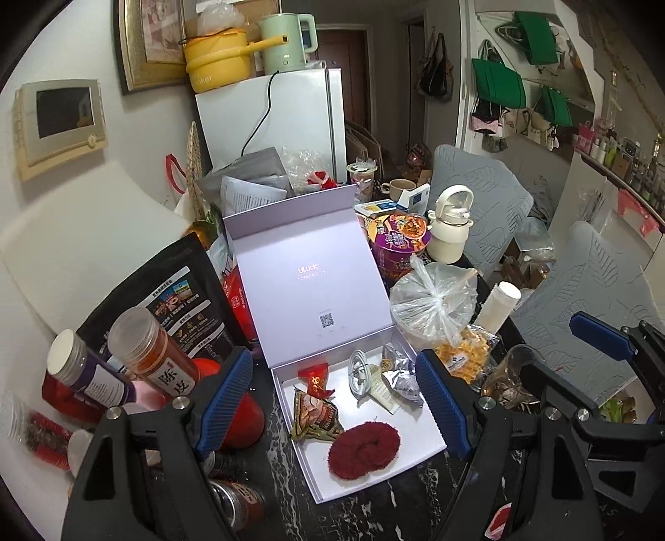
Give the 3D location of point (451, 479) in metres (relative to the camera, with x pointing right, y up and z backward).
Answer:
(0.186, -0.302, -0.271)

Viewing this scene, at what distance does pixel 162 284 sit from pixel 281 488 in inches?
13.25

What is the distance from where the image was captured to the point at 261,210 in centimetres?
38.2

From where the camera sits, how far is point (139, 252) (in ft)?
1.162

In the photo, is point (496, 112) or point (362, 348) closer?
point (362, 348)

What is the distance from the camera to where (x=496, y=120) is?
1.263 m

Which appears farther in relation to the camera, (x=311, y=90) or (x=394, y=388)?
(x=311, y=90)

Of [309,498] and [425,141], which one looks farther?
[425,141]

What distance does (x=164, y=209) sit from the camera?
0.432 metres

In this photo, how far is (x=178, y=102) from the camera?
2.038 feet

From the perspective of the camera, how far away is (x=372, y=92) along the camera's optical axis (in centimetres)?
280.5

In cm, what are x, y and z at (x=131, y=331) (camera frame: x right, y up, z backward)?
(-18.2, -4.6, -17.8)

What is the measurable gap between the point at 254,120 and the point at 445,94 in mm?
1666

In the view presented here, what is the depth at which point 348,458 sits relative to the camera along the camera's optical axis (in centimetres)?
28.4

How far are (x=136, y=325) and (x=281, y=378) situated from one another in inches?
10.60

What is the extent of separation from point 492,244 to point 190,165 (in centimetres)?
76.6

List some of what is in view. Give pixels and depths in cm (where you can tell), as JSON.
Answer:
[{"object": "purple noodle cup", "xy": [399, 244], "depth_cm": 50.2}, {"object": "red candy packet", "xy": [316, 377], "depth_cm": 38.5}, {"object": "black pouch", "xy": [166, 304], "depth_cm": 27.6}, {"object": "white cable", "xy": [359, 371]}, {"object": "open lilac box", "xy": [419, 452], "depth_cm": 31.3}, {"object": "cream bottle", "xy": [451, 227], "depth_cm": 51.6}]

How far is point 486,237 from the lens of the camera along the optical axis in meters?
0.623
